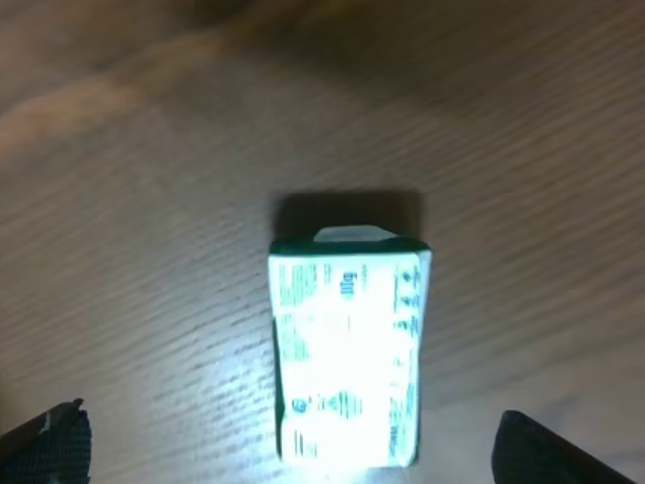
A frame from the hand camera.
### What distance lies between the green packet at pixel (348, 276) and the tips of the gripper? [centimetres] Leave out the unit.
8

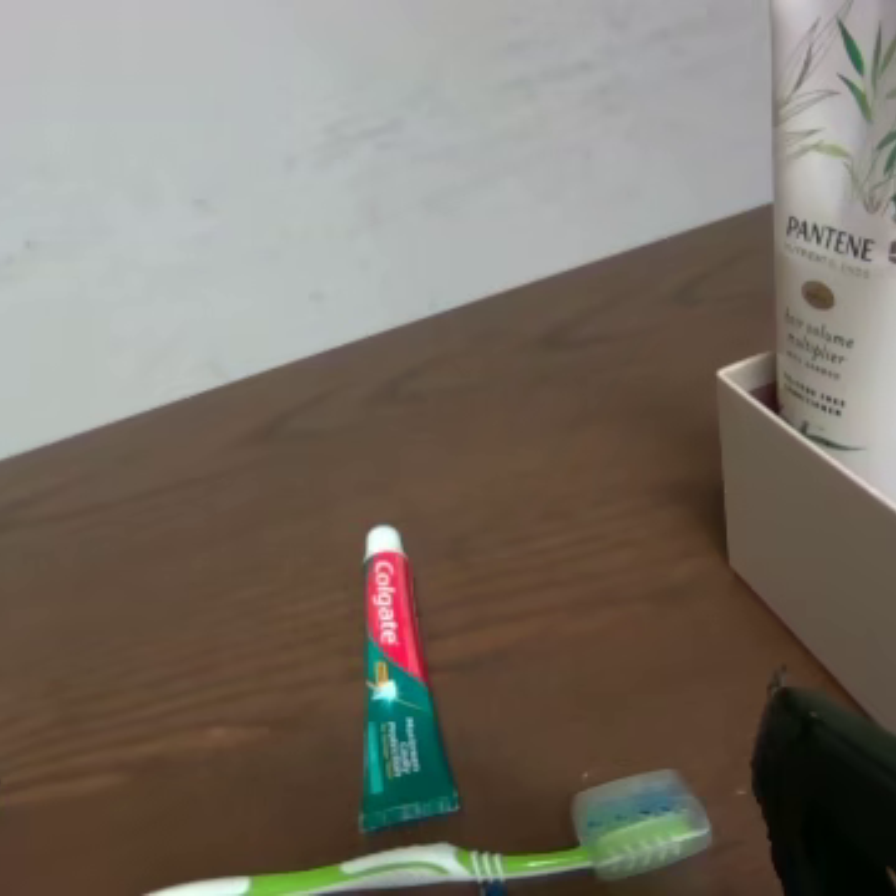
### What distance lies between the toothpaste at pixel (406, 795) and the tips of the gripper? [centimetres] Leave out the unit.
20

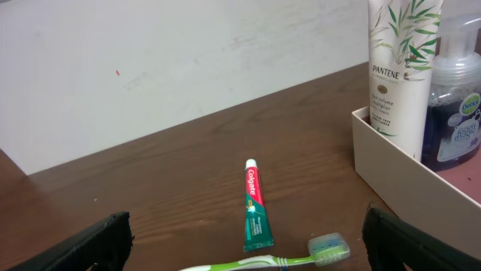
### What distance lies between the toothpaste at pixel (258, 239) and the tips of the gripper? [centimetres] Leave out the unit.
20

